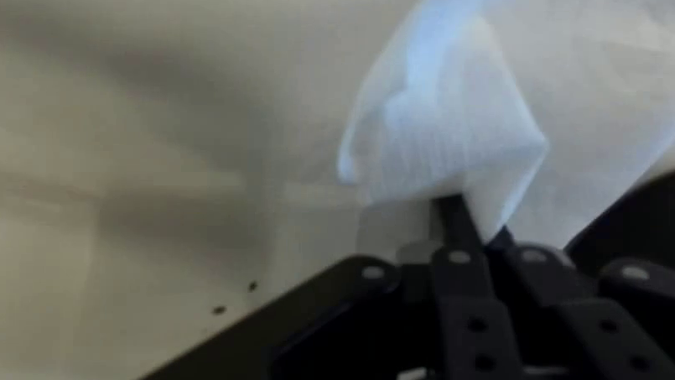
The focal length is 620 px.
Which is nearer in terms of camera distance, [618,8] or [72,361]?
[618,8]

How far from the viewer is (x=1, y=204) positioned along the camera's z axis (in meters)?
0.184

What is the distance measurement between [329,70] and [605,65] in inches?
3.01

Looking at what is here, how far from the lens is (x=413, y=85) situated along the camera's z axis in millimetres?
161

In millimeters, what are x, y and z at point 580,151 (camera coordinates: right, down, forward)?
(69, -11, 173)

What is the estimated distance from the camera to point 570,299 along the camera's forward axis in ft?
0.349

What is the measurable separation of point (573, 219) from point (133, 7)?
0.442 ft

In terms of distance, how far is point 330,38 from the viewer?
168mm

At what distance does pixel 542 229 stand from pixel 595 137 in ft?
0.100

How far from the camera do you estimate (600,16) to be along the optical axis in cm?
16.4

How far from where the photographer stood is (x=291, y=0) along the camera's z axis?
160mm

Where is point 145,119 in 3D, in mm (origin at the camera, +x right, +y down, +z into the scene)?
(-54, -20, 174)

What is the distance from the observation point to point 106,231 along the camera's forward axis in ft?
0.642

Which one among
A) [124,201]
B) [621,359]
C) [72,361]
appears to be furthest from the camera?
[72,361]

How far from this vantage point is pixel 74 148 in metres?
0.177

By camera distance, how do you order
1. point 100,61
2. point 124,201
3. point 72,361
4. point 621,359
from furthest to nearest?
point 72,361 > point 124,201 > point 100,61 > point 621,359

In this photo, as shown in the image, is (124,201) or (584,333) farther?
(124,201)

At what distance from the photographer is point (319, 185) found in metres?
0.195

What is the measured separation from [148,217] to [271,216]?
0.038 metres

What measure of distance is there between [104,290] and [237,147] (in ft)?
0.237

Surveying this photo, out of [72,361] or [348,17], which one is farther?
[72,361]

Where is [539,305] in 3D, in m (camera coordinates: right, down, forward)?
(0.035, 0.020, 0.108)

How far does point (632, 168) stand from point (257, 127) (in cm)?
10.9
